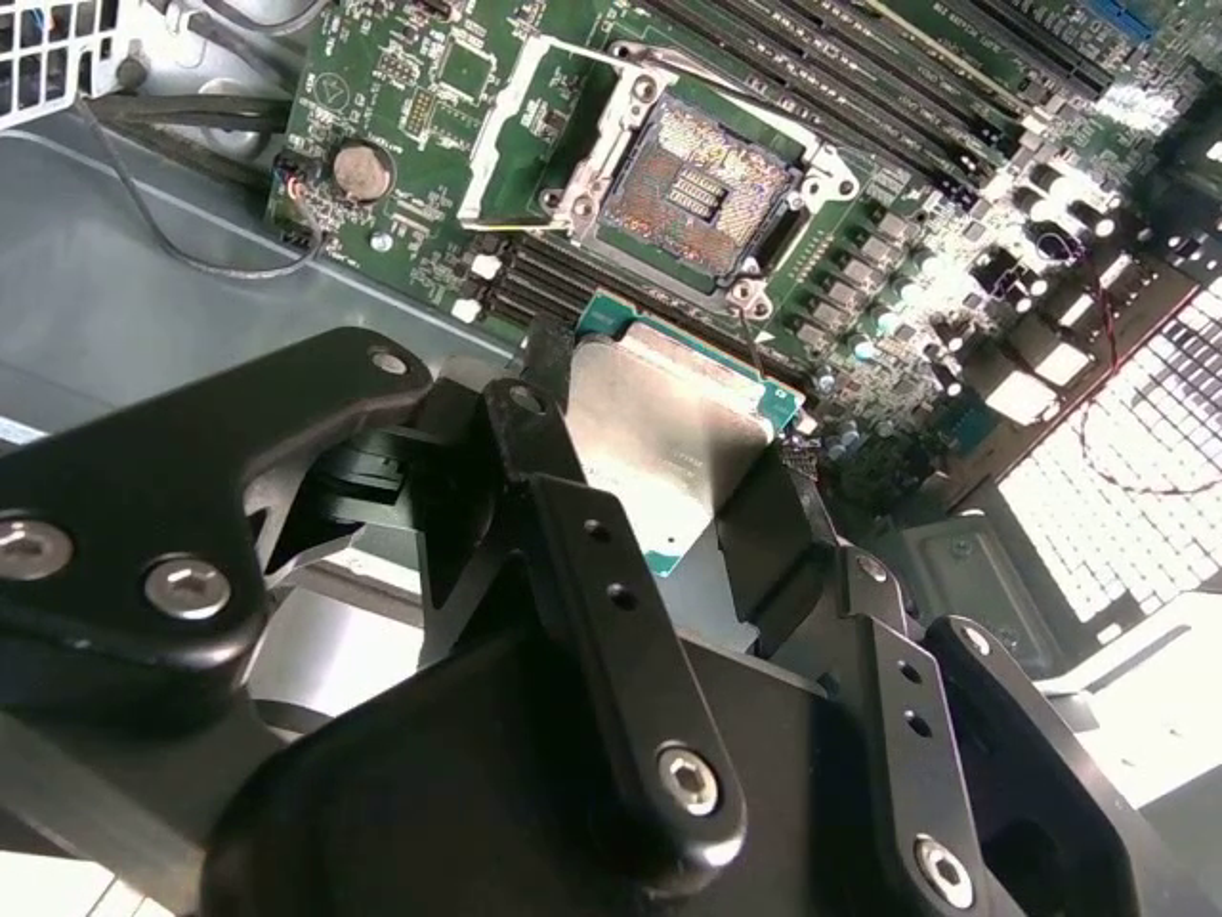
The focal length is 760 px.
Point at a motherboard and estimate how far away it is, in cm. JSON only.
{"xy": [842, 190], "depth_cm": 27.7}
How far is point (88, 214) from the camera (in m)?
0.25
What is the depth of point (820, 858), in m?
0.07
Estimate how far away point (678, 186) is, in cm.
27.8
